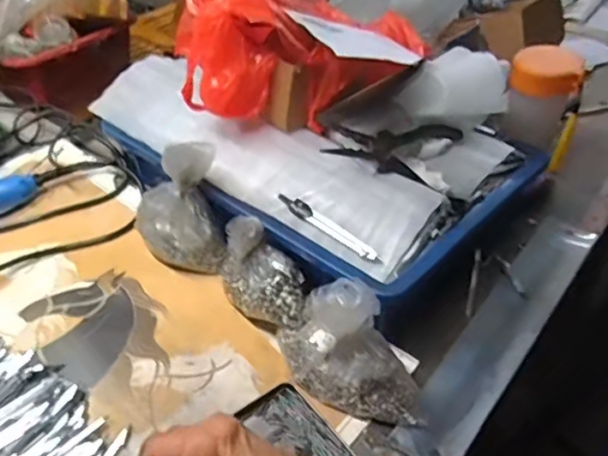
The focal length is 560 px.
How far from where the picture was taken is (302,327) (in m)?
0.485

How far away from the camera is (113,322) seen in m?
0.525

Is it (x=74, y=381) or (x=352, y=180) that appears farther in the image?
(x=352, y=180)

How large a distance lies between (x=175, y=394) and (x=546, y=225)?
0.431m

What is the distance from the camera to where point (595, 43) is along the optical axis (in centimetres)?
100.5

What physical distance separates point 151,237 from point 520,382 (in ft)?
3.624

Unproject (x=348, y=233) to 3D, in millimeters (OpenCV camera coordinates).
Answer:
(39, 5, 500)

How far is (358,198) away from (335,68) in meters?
0.134

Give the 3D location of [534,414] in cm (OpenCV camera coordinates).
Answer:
(54.8, 44.5, 138.0)

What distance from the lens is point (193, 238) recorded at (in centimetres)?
55.7

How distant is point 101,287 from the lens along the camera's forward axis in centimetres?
55.7

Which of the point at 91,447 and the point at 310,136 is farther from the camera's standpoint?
the point at 310,136

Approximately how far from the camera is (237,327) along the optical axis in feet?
1.712

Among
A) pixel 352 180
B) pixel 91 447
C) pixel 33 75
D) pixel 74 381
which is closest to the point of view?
pixel 91 447

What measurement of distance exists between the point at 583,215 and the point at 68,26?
2.962ft

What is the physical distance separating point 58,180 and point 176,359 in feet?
1.070

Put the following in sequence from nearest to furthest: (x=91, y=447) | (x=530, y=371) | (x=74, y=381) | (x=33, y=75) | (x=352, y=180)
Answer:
1. (x=91, y=447)
2. (x=74, y=381)
3. (x=352, y=180)
4. (x=33, y=75)
5. (x=530, y=371)

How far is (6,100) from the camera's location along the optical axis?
0.873 metres

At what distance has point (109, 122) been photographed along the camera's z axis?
65.7 centimetres

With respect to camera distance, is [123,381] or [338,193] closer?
[123,381]

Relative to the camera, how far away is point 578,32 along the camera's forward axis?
1056mm

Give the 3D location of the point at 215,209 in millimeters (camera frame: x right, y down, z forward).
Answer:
(-90, -19, 565)

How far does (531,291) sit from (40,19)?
919 mm
